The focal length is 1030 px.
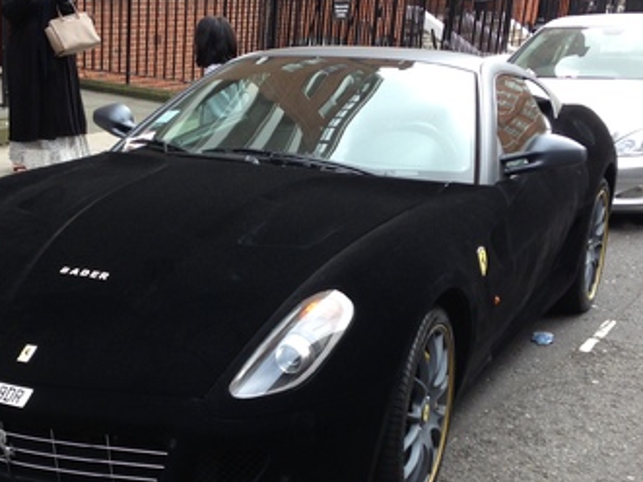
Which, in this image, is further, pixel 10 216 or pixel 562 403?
pixel 562 403

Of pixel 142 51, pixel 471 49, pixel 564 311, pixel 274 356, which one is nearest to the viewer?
pixel 274 356

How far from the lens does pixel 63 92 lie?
24.0 ft

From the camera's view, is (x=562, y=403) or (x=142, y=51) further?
(x=142, y=51)

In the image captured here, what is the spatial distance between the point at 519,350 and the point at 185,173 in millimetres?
2241

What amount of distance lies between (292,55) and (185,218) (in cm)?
179

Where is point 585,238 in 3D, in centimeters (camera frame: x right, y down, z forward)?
(140, -1, 566)

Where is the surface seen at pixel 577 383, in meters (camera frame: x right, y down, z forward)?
(1.21, 0.68, 5.05)

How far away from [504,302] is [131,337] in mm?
1768

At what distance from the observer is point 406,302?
329cm

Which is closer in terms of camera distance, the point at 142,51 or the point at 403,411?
the point at 403,411

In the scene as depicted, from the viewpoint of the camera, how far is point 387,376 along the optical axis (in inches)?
123

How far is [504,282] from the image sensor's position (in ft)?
13.8

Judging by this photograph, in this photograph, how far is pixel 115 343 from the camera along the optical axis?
301 centimetres

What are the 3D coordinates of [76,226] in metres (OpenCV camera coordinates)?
(-0.86, -0.05, 3.59)

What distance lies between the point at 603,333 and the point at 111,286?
347 cm

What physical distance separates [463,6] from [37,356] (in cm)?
2007

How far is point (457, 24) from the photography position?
70.9ft

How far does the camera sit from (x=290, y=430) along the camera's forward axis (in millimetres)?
2904

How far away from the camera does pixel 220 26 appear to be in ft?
27.9

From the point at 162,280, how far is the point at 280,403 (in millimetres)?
612

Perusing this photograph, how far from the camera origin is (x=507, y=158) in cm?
446

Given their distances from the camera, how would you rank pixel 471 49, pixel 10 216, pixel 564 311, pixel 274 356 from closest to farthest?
pixel 274 356
pixel 10 216
pixel 564 311
pixel 471 49
